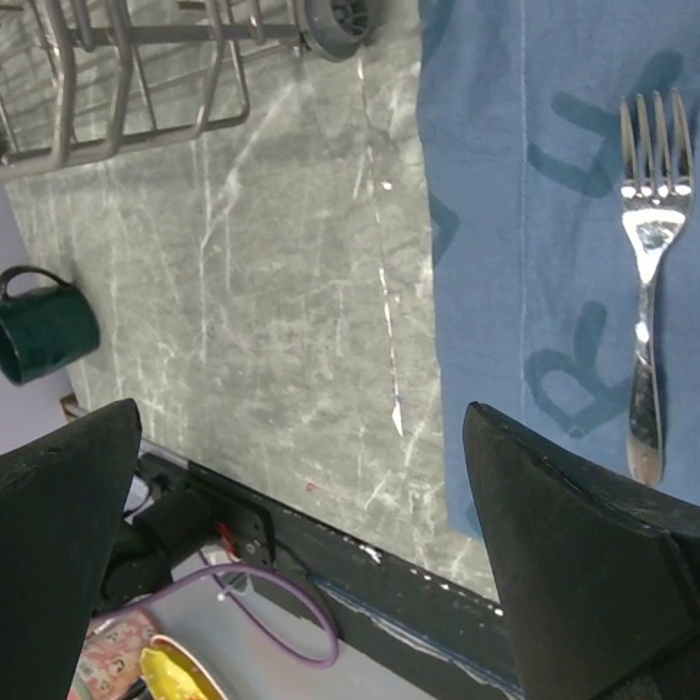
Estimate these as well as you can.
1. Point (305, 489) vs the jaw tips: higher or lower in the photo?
lower
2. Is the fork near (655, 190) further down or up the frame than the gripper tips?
up
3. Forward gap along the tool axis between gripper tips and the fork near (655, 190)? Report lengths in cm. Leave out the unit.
9.8
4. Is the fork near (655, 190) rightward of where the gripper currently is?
yes
